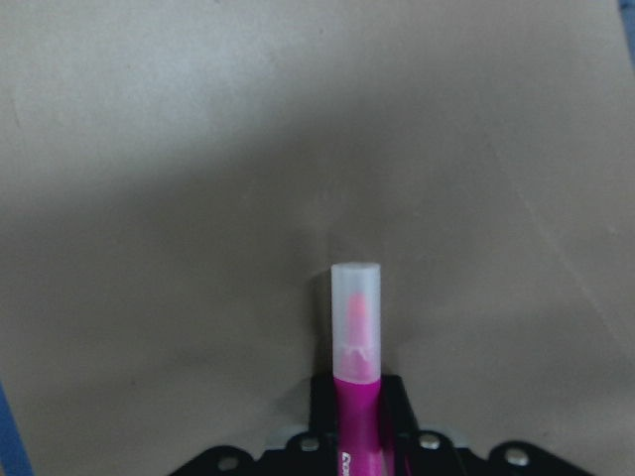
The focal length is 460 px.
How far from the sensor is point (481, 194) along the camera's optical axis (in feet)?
0.50

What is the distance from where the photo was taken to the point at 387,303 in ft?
0.52

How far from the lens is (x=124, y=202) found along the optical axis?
15.6 centimetres

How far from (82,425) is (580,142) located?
0.647ft

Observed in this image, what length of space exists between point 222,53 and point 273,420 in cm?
12.6

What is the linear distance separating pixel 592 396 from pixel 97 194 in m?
0.18

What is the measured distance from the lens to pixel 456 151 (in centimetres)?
15.2

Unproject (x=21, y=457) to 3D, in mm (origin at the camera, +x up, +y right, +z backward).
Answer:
(-78, -107, -164)

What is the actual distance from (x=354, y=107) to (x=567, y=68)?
70mm

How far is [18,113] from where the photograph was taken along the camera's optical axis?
154mm

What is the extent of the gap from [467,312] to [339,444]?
61 mm

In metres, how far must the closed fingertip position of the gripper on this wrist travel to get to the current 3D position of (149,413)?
0.07

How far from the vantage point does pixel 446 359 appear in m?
0.16

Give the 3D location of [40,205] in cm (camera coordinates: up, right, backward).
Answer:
(1.2, -9.6, -15.7)

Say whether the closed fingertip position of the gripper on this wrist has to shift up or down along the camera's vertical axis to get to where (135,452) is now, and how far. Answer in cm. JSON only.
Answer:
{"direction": "down", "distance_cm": 1.9}

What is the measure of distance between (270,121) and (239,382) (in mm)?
90

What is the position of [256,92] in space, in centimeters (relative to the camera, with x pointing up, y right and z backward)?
(4.9, -2.1, -15.2)

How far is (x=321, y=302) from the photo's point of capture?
15.8 centimetres

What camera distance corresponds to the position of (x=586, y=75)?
5.88 inches

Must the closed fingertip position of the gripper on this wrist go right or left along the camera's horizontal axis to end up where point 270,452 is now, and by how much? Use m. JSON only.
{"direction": "left", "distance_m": 0.025}

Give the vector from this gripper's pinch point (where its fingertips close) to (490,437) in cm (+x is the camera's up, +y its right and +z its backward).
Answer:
(-1.2, 4.7, 0.0)

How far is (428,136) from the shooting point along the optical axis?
152 millimetres
